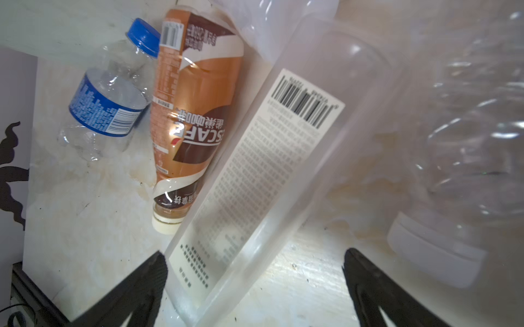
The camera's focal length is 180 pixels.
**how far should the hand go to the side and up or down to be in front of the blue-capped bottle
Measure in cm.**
Left: 13.5cm, up: 5.6cm.

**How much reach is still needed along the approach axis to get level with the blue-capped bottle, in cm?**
12.5cm.

